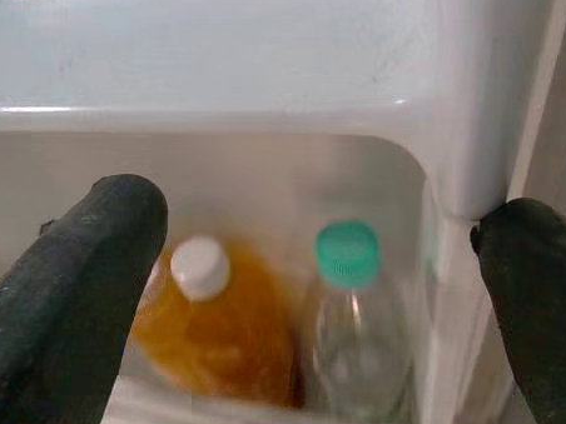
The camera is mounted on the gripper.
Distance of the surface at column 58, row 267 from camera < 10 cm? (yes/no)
Yes

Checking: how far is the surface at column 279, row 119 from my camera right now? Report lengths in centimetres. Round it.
11 cm

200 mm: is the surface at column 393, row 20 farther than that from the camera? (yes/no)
No

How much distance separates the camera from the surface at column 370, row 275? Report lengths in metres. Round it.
0.22 m

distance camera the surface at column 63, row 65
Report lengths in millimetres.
136 mm

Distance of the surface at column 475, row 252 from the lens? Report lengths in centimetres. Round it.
10 cm

